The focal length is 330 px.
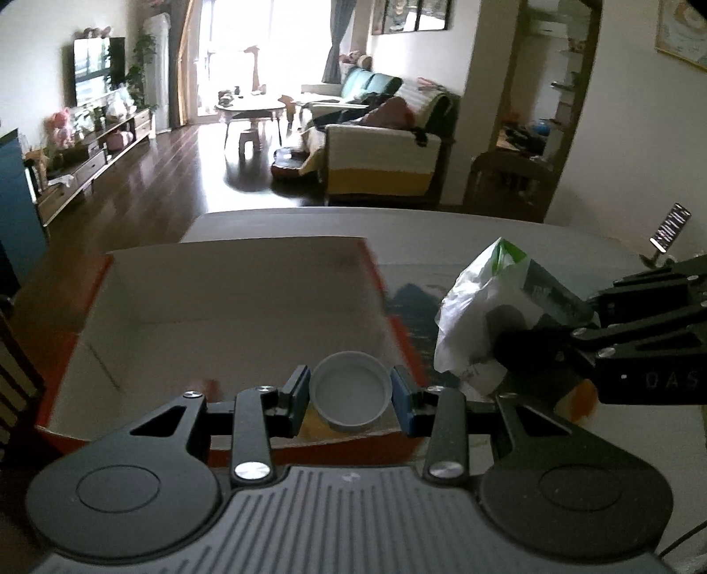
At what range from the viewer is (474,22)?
1420 millimetres

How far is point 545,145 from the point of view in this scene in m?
2.67

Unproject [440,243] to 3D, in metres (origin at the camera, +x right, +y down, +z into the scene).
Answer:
(0.154, -0.086, 0.551)

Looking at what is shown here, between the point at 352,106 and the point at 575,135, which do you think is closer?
the point at 575,135

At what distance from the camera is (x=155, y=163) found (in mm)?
2708

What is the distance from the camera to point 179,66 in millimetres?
3161

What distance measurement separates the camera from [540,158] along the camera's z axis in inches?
106.80

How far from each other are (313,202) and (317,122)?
673 mm

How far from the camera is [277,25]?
322.3 cm

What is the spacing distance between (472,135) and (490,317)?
2.22m

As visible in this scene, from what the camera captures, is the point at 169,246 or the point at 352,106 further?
the point at 352,106

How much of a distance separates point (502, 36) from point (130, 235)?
272.5cm

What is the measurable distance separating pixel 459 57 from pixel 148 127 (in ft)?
11.48

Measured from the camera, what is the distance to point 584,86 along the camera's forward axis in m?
1.89

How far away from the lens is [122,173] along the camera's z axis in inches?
98.70

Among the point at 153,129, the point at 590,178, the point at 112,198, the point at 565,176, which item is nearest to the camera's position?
the point at 590,178

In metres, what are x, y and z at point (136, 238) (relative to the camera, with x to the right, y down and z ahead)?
(-1.349, -0.350, 1.750)

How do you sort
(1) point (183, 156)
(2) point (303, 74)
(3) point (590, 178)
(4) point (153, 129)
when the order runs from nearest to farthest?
(3) point (590, 178) < (1) point (183, 156) < (4) point (153, 129) < (2) point (303, 74)

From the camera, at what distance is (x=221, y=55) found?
10.915ft

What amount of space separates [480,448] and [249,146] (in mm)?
3569

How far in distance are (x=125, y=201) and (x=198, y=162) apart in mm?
897

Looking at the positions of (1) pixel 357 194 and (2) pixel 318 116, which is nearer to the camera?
(1) pixel 357 194

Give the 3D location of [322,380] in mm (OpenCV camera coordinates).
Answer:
(-13, 41, 152)
